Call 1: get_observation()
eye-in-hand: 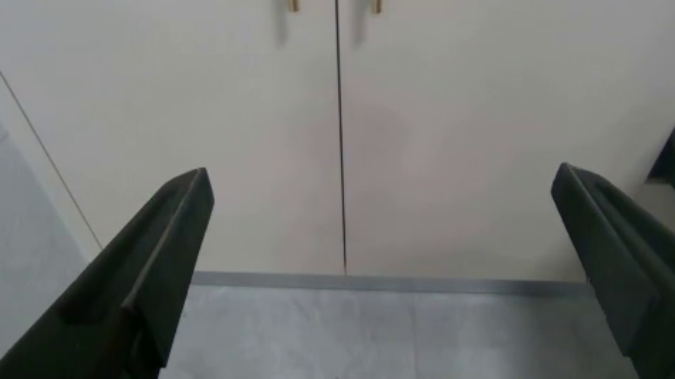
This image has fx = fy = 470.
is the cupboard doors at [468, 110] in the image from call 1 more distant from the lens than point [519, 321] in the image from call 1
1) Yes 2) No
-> 2
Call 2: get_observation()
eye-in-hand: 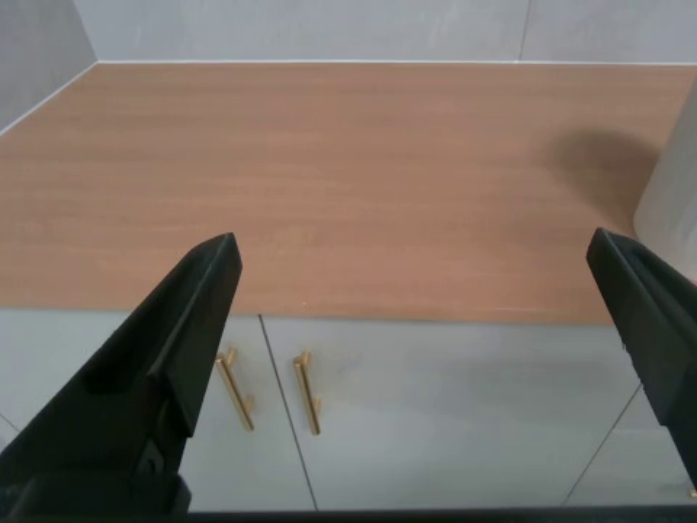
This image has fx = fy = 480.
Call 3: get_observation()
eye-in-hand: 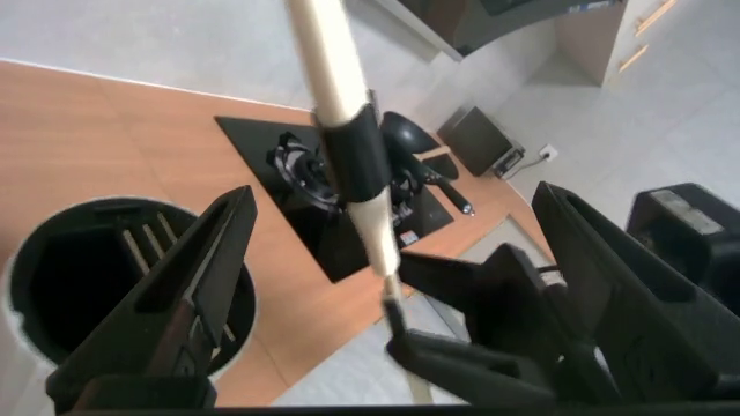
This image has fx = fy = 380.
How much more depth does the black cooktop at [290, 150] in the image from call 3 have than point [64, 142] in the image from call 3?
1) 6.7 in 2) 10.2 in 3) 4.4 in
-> 2
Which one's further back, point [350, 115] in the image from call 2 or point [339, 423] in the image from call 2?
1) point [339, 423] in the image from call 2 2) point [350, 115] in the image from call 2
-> 2
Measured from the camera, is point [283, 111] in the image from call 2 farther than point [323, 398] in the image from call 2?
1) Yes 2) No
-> 1
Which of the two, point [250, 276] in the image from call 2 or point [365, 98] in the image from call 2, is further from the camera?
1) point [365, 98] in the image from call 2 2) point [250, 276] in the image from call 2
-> 1
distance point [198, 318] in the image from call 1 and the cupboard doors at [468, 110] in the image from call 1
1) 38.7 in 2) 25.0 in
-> 2
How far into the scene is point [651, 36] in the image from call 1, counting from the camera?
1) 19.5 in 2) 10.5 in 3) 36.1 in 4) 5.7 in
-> 1
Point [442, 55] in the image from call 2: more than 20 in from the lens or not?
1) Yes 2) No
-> 1
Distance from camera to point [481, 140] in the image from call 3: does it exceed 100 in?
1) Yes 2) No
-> 2
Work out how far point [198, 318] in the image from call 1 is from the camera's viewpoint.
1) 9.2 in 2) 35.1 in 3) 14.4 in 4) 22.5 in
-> 2
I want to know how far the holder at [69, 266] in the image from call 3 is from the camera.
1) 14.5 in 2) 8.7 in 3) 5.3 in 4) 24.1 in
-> 2
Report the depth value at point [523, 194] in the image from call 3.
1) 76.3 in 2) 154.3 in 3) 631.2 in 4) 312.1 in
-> 1
